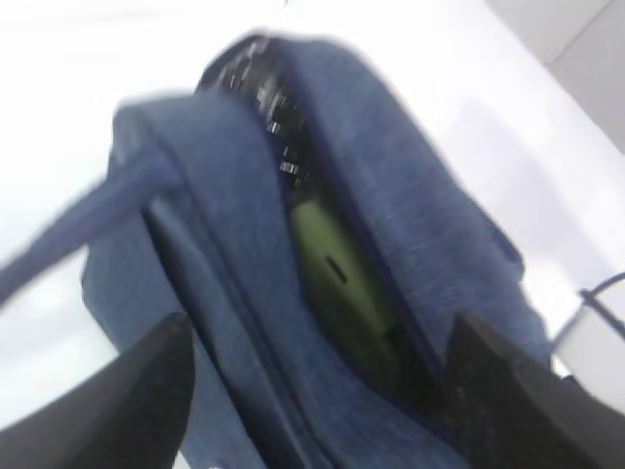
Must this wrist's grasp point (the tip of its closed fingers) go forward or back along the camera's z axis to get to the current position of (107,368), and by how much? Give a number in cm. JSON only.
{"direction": "back", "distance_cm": 3.3}

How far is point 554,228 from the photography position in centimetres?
47.1

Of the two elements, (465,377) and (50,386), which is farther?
(50,386)

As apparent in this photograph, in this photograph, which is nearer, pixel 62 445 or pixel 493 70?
pixel 62 445

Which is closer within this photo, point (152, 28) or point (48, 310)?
point (48, 310)

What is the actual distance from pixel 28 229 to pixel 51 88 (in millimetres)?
120

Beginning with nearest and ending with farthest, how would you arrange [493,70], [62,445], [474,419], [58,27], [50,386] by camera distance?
[62,445] < [474,419] < [50,386] < [58,27] < [493,70]

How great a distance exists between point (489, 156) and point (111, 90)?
0.363 metres

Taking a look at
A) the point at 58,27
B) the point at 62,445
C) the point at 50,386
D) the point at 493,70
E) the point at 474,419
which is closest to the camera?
the point at 62,445

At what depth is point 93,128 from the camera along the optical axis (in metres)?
0.355

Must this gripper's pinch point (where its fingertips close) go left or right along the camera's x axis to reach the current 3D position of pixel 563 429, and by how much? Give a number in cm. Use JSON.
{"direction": "right", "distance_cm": 3.4}

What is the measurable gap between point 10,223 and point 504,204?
0.407 metres

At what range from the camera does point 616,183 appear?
55.5 cm

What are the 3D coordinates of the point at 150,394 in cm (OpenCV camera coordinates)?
(-3.0, 3.2, 9.0)

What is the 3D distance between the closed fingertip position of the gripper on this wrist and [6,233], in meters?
0.259

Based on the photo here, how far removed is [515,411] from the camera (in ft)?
0.273

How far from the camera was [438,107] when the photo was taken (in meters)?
0.514

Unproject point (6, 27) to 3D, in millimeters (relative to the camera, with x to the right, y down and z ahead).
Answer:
(-239, -149, 377)

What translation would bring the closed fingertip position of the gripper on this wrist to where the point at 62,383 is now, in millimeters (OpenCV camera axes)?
(-140, 59, 145)

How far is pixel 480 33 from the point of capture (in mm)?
639

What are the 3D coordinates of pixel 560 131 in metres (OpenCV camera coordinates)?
(0.297, -0.105, 0.581)

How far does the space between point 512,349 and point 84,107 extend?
0.355 metres

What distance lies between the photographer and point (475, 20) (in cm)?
65.1

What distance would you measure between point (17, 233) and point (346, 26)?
391 millimetres

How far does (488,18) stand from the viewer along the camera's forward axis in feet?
2.195

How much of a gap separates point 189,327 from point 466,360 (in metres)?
0.062

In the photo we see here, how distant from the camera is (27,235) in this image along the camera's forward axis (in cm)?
29.9
